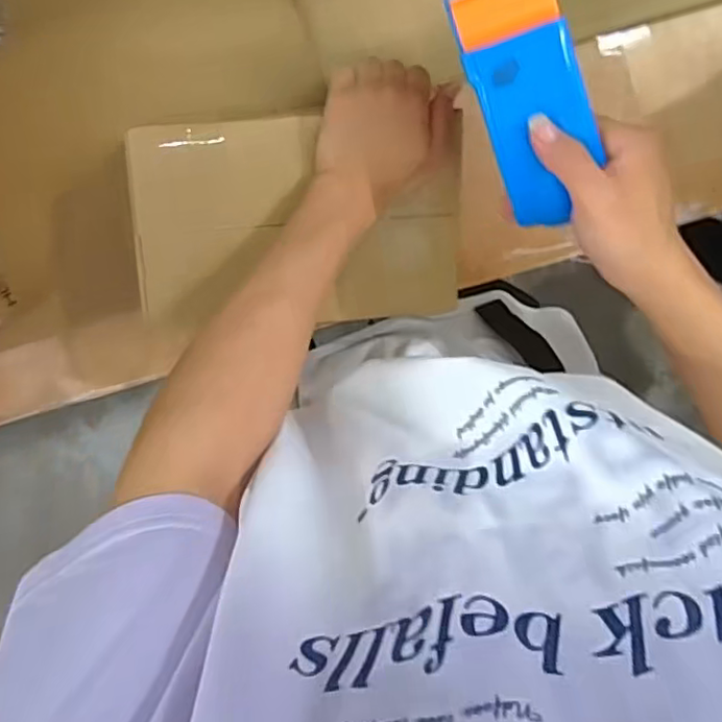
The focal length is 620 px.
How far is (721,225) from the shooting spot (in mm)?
924

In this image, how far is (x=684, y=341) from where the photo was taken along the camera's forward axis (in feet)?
1.287

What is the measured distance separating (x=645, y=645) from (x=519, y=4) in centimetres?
30.6

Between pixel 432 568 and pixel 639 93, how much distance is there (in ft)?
1.769

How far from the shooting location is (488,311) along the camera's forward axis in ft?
1.839

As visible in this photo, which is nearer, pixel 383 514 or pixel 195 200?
pixel 383 514

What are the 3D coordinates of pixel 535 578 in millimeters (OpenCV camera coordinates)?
(62, 76, 270)

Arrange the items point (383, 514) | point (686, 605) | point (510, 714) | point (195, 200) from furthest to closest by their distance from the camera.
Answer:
1. point (195, 200)
2. point (383, 514)
3. point (686, 605)
4. point (510, 714)

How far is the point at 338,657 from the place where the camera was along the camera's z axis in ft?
0.849

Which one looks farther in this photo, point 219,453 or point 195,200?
point 195,200

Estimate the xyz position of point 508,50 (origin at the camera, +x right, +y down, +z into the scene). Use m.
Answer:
(0.085, -0.183, 0.345)

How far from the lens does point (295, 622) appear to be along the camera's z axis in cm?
27.0

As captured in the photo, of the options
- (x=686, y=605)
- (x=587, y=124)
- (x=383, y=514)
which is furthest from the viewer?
(x=587, y=124)

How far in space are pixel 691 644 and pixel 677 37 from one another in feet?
1.893

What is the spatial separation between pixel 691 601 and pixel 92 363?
1.917ft

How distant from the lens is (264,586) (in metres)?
0.281

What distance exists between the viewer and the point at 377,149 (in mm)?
444

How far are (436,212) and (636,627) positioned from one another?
33.8 centimetres

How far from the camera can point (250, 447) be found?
0.358m

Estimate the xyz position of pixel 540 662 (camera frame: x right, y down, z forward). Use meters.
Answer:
(0.055, 0.091, 0.237)

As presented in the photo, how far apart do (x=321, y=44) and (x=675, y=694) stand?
1.682ft

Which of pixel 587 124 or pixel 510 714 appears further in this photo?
pixel 587 124

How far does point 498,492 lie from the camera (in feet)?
1.046
